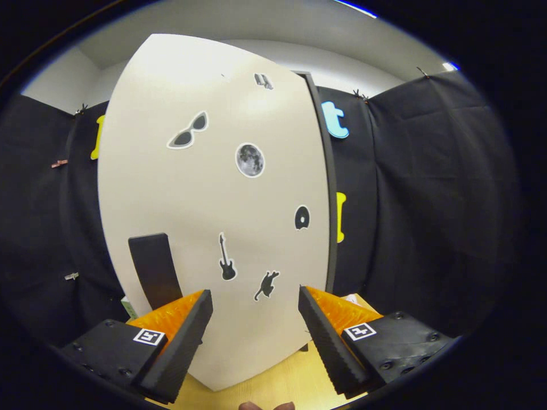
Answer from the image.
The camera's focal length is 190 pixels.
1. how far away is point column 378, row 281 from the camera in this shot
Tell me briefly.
It's about 103.8 cm away.
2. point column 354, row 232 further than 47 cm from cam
Yes
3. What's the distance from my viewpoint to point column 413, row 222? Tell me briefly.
Maybe 81.5 cm.
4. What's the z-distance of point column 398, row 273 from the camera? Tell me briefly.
Looks like 89.5 cm.
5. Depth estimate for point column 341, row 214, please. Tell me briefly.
105.3 cm or so.
